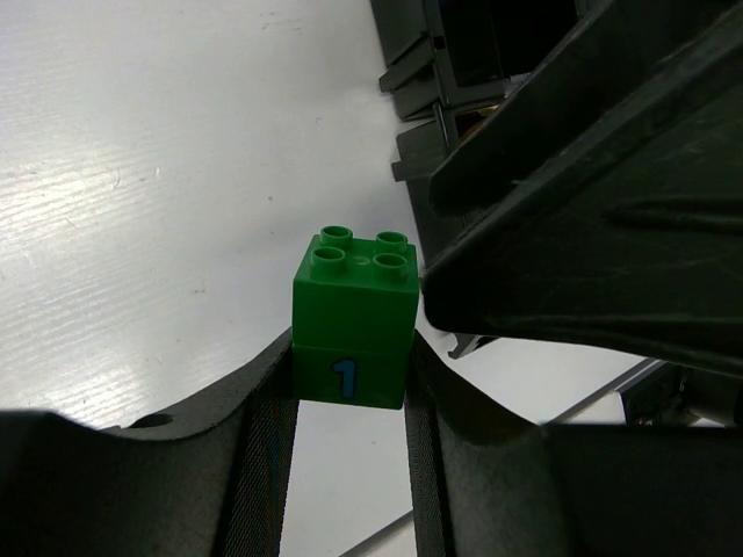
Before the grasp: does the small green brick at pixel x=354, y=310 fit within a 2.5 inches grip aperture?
yes
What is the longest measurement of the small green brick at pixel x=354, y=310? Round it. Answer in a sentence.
A ruler laid along the small green brick at pixel x=354, y=310 would read about 2 inches.
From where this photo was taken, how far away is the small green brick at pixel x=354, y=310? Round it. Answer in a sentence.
By my estimate, the small green brick at pixel x=354, y=310 is 5 inches from the camera.
